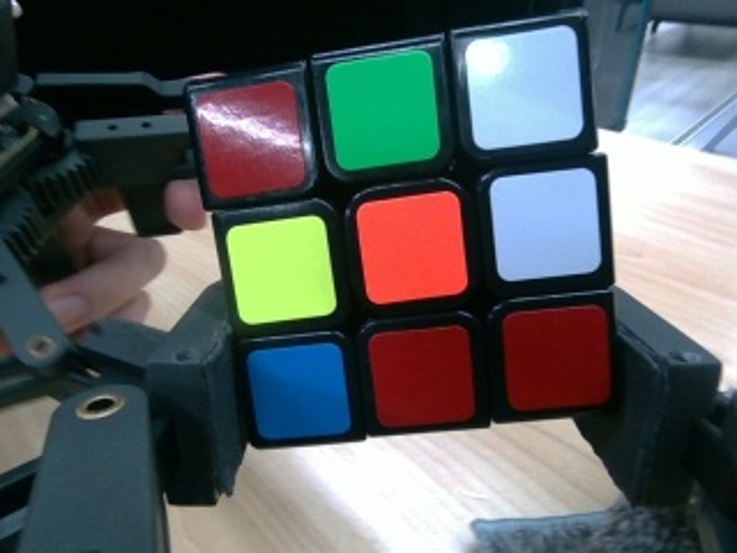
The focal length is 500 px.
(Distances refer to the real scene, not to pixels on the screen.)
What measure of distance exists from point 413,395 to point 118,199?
6.11 inches

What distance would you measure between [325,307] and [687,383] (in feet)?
0.17

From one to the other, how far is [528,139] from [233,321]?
51 mm

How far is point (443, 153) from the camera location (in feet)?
0.23

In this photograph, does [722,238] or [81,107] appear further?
[722,238]

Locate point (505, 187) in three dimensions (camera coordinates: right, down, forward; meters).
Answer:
(0.020, -0.013, 0.072)

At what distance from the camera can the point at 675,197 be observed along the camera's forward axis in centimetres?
37.6

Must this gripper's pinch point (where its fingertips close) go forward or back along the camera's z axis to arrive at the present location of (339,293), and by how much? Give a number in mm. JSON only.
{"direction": "back", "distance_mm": 37}

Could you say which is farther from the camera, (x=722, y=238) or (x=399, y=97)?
(x=722, y=238)

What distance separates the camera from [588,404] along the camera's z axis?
0.08 m

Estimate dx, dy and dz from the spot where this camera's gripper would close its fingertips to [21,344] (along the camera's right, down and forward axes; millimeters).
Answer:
(-89, 9, 3)

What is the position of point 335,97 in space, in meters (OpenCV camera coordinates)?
(-0.005, -0.025, 0.069)

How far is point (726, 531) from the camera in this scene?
62 millimetres

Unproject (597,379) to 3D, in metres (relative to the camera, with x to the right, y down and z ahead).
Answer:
(0.034, 0.015, 0.075)

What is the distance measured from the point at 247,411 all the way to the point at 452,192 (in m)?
0.05

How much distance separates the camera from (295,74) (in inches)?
2.73

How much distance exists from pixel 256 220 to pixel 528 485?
182 mm

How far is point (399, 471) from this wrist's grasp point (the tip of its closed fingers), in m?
0.13

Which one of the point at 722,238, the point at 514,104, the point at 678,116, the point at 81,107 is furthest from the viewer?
the point at 678,116

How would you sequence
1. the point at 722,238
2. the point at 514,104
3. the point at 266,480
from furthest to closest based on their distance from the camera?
the point at 722,238, the point at 266,480, the point at 514,104

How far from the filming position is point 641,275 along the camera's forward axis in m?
0.31

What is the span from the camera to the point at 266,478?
8.59 inches

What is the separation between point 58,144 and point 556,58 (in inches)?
5.90

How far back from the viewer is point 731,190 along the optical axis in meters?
0.38

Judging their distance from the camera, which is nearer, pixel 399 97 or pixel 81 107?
pixel 399 97

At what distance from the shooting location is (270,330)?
76mm

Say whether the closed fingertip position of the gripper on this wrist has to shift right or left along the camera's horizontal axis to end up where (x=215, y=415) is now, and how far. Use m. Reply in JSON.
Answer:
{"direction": "left", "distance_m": 0.030}
